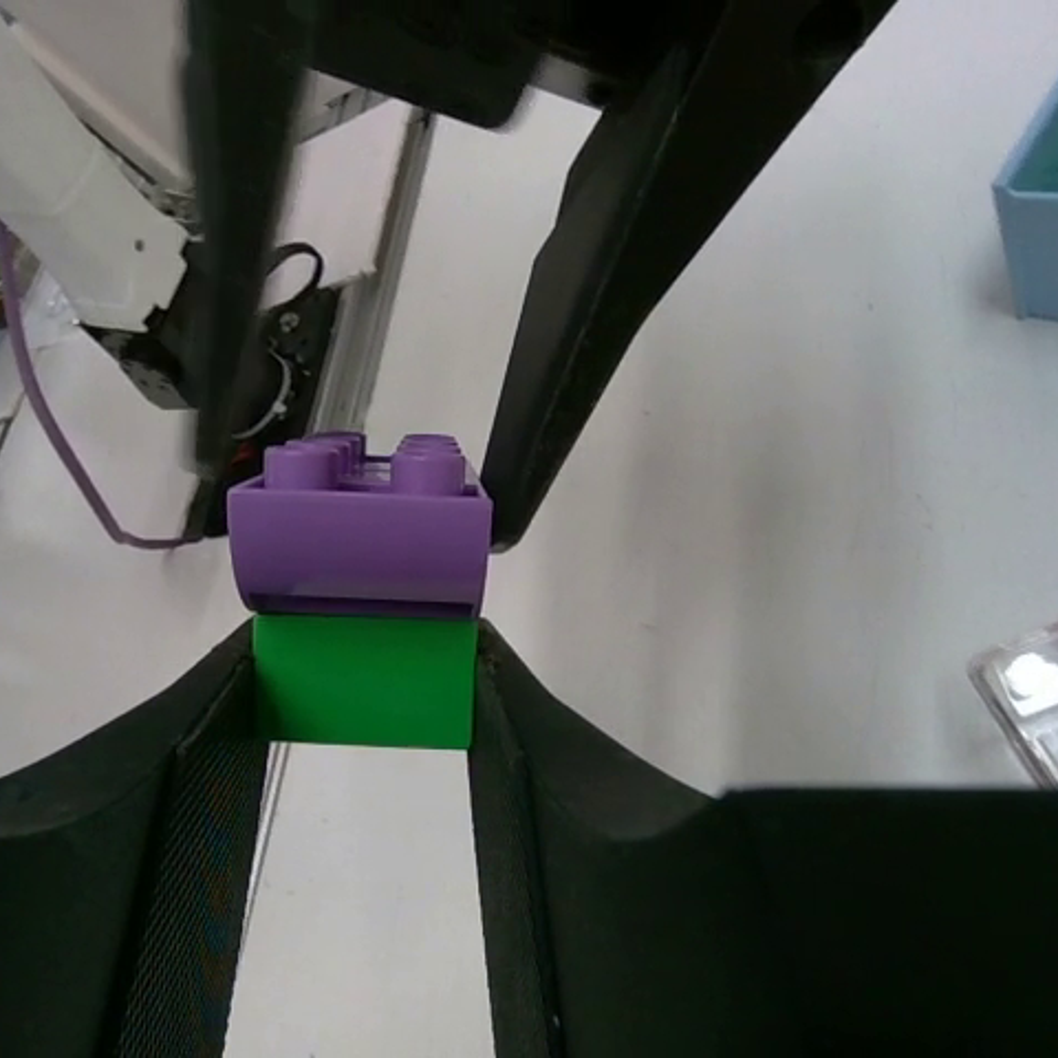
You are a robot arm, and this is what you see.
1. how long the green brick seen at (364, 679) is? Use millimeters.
Estimated 30 mm.
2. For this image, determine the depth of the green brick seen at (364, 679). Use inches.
Close to 4.7 in.
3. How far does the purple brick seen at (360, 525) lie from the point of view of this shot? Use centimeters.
Maybe 10.4 cm.
